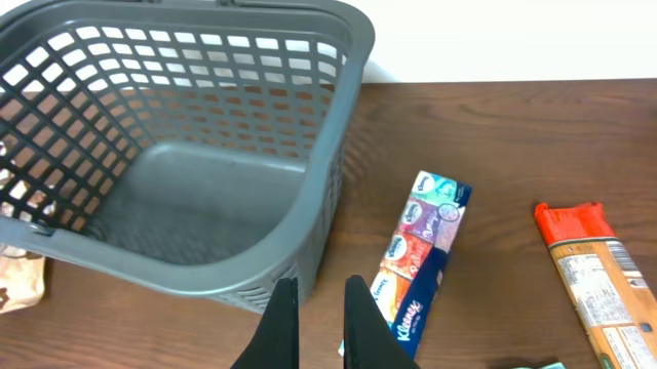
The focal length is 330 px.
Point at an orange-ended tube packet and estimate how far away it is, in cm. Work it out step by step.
Pixel: (612, 297)
Endpoints: (571, 298), (636, 268)
Apparent span = √((636 - 571)² + (298 - 268)²) = 72 px
Physical span ≈ 8.6 cm
Distance = focal length × physical span / apparent span = 330 × 8.6 / 72 = 39.4 cm
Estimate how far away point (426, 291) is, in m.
0.376
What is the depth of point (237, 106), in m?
0.476
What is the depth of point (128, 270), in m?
0.180
